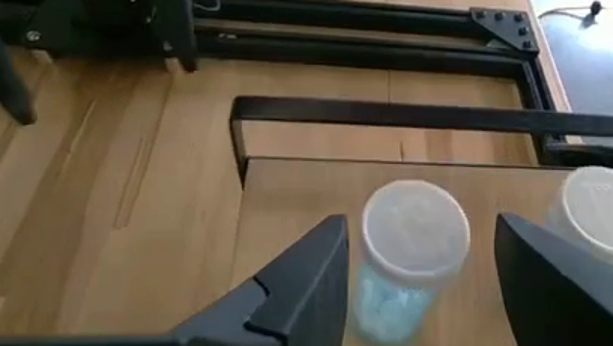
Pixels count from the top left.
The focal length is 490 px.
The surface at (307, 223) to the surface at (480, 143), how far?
252 millimetres
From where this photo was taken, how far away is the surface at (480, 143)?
385 millimetres
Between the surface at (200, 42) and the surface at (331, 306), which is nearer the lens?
The surface at (331, 306)
